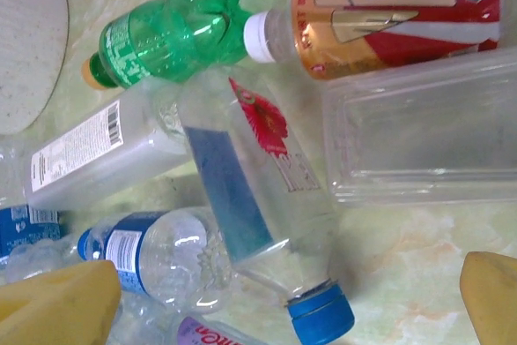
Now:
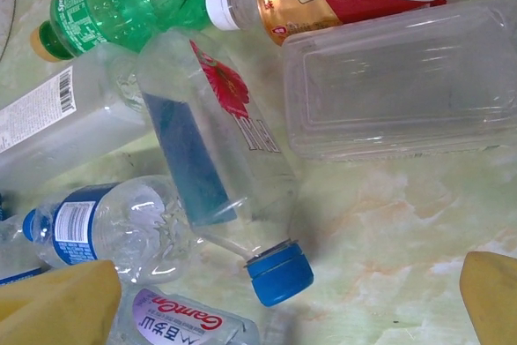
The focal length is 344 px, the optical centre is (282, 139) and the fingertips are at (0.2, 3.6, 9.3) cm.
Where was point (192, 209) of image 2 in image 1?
[232, 244]
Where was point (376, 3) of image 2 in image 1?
[419, 44]
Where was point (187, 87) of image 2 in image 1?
[226, 124]
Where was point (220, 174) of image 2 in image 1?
[260, 214]
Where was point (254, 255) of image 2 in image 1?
[294, 296]
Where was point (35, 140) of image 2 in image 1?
[87, 169]
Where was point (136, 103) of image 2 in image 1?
[178, 133]
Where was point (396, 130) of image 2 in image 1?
[440, 181]
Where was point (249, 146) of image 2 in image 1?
[288, 187]
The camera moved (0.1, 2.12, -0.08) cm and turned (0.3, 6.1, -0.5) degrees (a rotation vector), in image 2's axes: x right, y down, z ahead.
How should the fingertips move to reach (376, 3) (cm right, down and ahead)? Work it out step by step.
Same point in image 1: (419, 44)
Lens distortion: small
With the camera's turn undone = (419, 44) rotated by (-0.3, -6.1, 0.5) degrees = (379, 50)
Disparity in y = 50 - 3 = 47 px
Pixels from centre = 50 - 139 = -89 px
Depth = (focal length × move down - pixels from centre × move ahead) / disparity = (344 × 2.12 - (-89) × (-0.08)) / 47 = (729.28 - 7.12) / 47 = 722.16 / 47 = 15.4 cm
Right of the camera = (x - centre x) × depth / focal length = (376 - 282) × 15.4 / 344 = 4.2 cm
Down from the camera = (y - centre y) × depth / focal length = (3 - 139) × 15.4 / 344 = -6.1 cm
From the fingertips = (right, down, depth) - fingertips = (4.2, -6.1, 15.4) - (0.2, 3.6, 9.3) = (4.0, -9.7, 6.1) cm
Would the fingertips close on that exact spot? no
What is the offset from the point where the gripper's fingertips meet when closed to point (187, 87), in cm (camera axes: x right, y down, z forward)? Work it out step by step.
Same point in image 1: (226, 124)
Lens distortion: small
With the camera's turn undone = (226, 124) rotated by (-0.3, -6.1, 0.5) degrees = (188, 125)
Disparity in y = 125 - 87 = 38 px
Pixels from centre = 125 - 139 = -14 px
Depth = (focal length × move down - pixels from centre × move ahead) / disparity = (344 × 2.12 - (-14) × (-0.08)) / 38 = (729.28 - 1.12) / 38 = 728.16 / 38 = 19.2 cm
Right of the camera = (x - centre x) × depth / focal length = (187 - 282) × 19.2 / 344 = -5.3 cm
Down from the camera = (y - centre y) × depth / focal length = (87 - 139) × 19.2 / 344 = -2.9 cm
From the fingertips = (right, down, depth) - fingertips = (-5.3, -2.9, 19.2) - (0.2, 3.6, 9.3) = (-5.5, -6.5, 9.9) cm
Would the fingertips close on that exact spot? no
